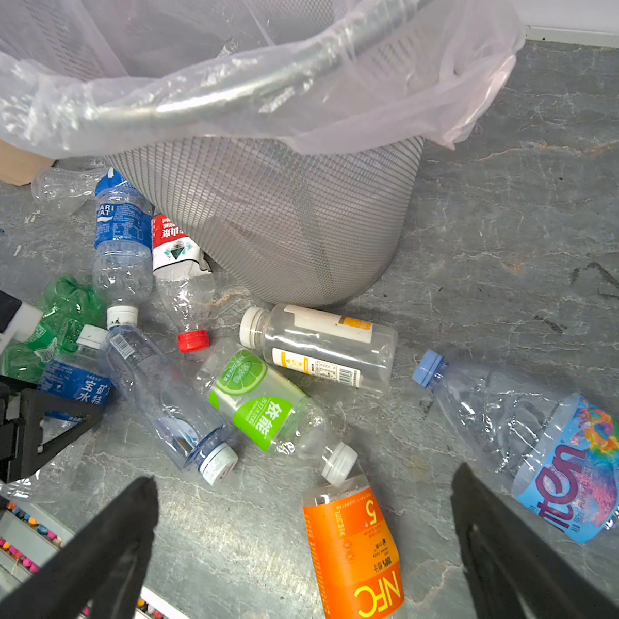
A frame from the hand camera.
If the robot turned its wrist camera as little as possible so that the blue-label bottle at (75,383) ended up dead centre, would it turn left or right?
Left
If you crop this photo a little at a time from the top edge, which of the orange-label bottle at (351,540) or the blue-label bottle at (75,383) gets cut off first?
The blue-label bottle
If objects in the photo were listed from top to bottom, which of the orange-label bottle at (351,540) or the blue-label bottle at (75,383) would come later?
The orange-label bottle
If the camera image were flipped horizontally, on which side of the orange-label bottle at (351,540) would the blue-label bottle at (75,383) appear, left or right?
Right
